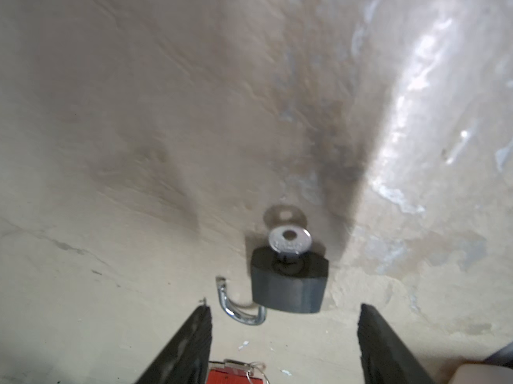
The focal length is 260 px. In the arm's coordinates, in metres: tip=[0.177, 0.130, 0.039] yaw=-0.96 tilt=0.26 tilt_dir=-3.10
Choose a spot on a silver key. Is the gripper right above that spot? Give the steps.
Silver key: pixel (291, 240)
Going straight down, the gripper lands at: (287, 285)
Offset right in the picture ≈ 0.001 m
Offset up in the picture ≈ 0.017 m
Picture right, in the arm's axes = (cos(yaw), sin(yaw)) = (cos(-0.96), sin(-0.96)) = (0.574, -0.819)
Picture up, in the arm's axes = (-sin(yaw), cos(yaw)) = (0.819, 0.574)
Move = offset right · picture right + offset up · picture up = 0.001 · (0.574, -0.819) + 0.017 · (0.819, 0.574) = (0.014, 0.009) m
Target = tip + move = (0.177, 0.130) + (0.014, 0.009) = (0.191, 0.139) m
Distance to move = √(0.014² + 0.009²) = 0.017 m
Lined up (within 0.02 m)? 0.017 < 0.02, so yes
